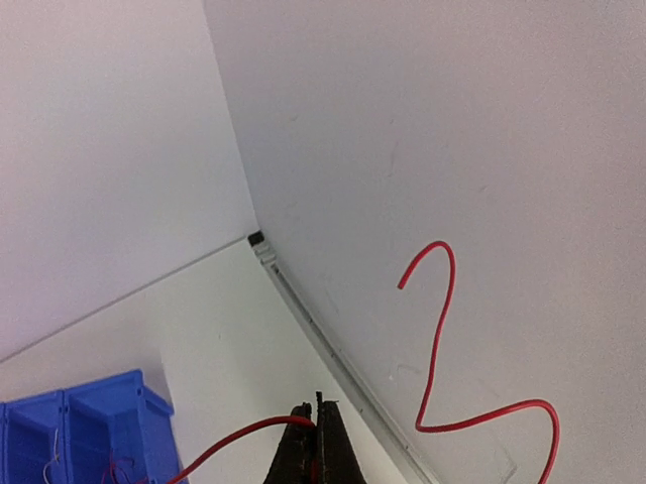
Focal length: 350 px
Q1. I need to know: is the surface at x=356, y=180 nearer the camera than the surface at x=195, y=160 is? (yes/no)
A1. Yes

Q2. Locate a side wall with one point.
A2. x=485, y=151

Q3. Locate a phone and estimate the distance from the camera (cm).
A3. I'd need a view that shows the phone, and this one doesn't.

Q4. Answer this for the image: the surface at x=506, y=198 closer to the camera than the surface at x=292, y=130? (yes/no)
A4. Yes

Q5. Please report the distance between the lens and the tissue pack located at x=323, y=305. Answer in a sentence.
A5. I'd need a view that shows the tissue pack, and this one doesn't.

